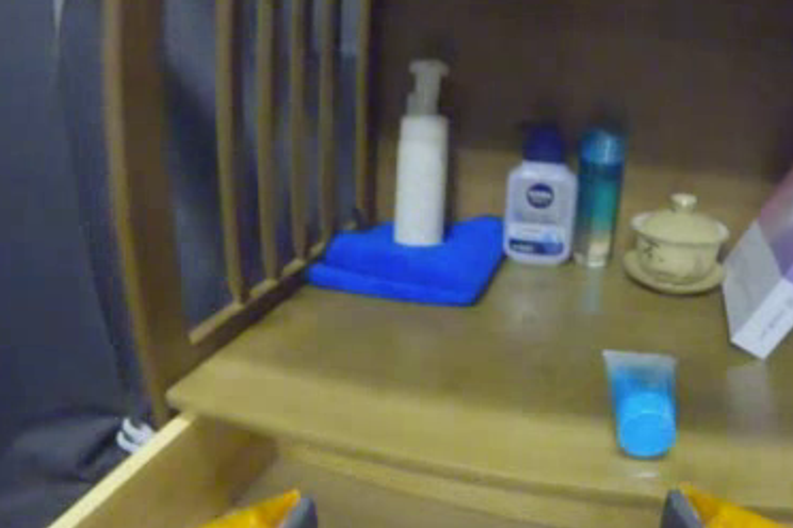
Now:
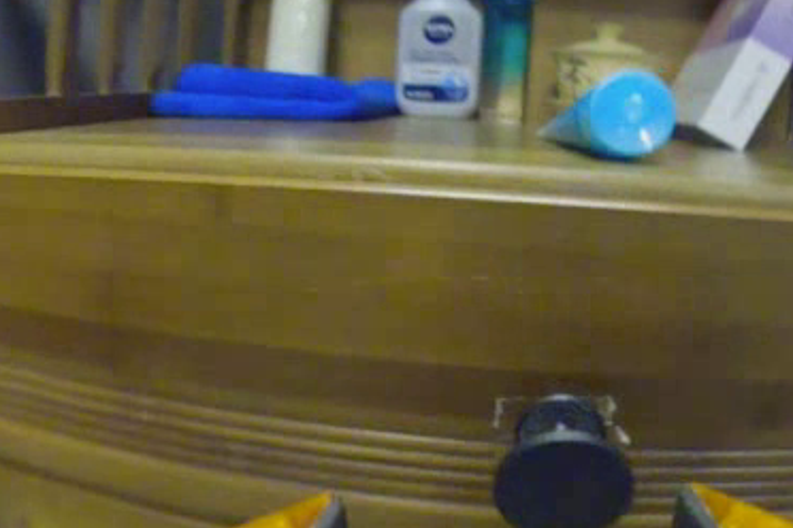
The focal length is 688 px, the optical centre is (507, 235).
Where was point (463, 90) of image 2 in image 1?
[559, 244]
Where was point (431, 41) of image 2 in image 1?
[533, 205]
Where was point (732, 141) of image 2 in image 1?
[758, 353]
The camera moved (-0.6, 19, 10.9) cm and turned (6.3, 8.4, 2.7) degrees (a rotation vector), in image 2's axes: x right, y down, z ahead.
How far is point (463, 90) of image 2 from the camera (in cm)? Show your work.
Same point in image 1: (559, 244)
Lens distortion: too large to triangulate
Depth by eye ≈ 46.9 cm
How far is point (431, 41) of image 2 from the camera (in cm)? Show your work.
Same point in image 1: (533, 205)
Lens distortion: too large to triangulate
Depth by eye ≈ 45.8 cm
